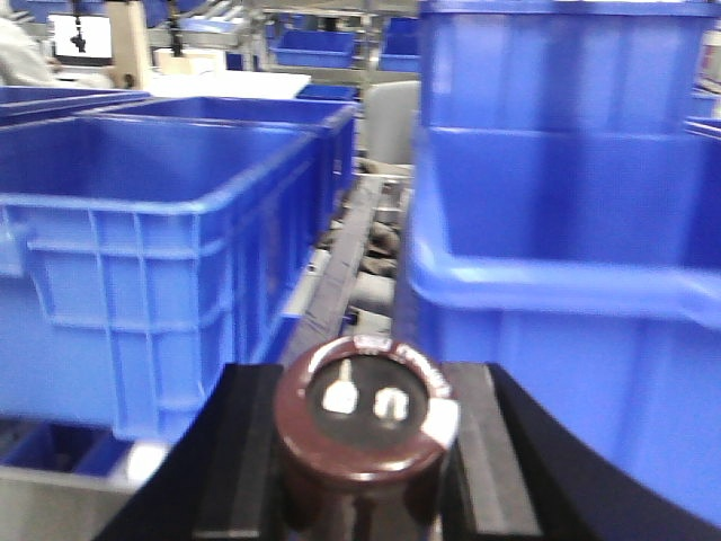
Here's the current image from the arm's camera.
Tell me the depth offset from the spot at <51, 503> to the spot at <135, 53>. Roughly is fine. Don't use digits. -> One hundred forty-six centimetres
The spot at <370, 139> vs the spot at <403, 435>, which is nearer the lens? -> The spot at <403, 435>
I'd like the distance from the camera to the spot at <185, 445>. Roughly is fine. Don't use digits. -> Eight centimetres
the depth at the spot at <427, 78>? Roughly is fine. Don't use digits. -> Sixty-five centimetres
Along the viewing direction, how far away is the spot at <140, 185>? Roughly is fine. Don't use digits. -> Seventy-four centimetres
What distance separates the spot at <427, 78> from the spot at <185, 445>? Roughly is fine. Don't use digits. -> Sixty-two centimetres
